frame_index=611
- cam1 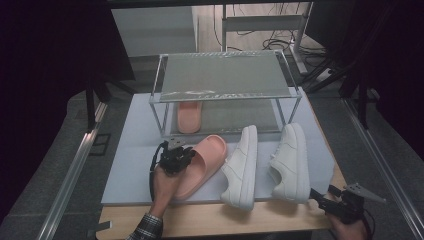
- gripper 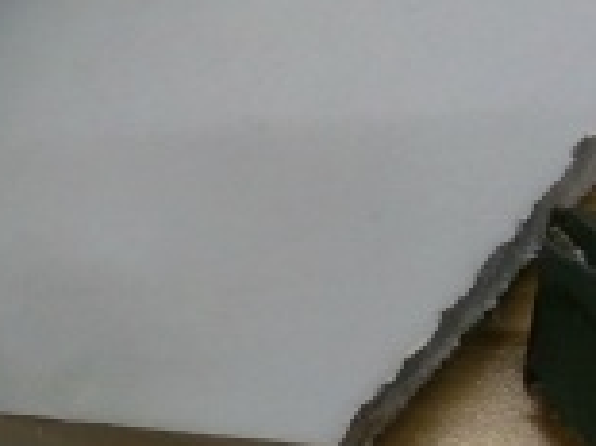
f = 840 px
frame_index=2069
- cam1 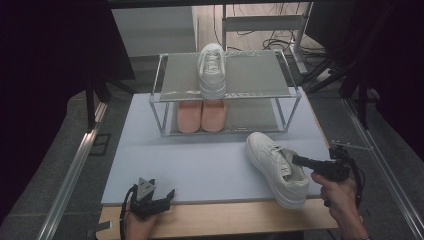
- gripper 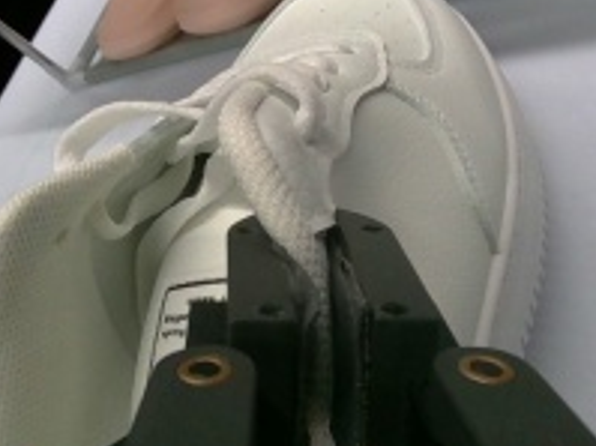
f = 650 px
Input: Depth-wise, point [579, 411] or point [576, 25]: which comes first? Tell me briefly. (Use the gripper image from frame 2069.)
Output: Point [579, 411], by the look of it.
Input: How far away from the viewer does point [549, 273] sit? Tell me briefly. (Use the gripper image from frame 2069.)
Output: It's about 214 mm away.
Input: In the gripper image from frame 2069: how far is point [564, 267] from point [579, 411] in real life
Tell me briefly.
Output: That's roughly 45 mm.
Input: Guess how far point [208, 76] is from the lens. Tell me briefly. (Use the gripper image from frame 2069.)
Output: About 405 mm from the camera.
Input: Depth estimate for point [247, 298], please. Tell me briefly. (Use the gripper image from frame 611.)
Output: Estimated at 106 mm.
